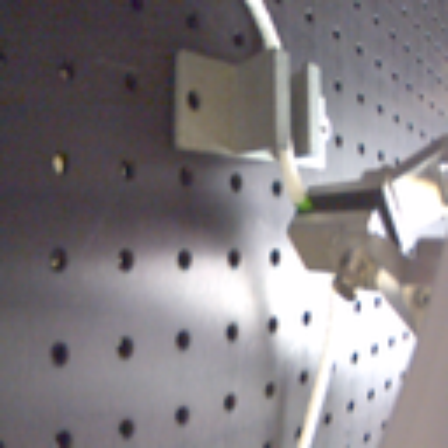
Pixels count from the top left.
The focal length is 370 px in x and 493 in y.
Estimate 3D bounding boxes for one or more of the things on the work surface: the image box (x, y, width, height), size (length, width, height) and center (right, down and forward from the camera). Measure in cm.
1. gray bracket: [175, 49, 115, 109]; [3.4, 3.0, 2.9]; [0.2, -3.6, 13.8] cm

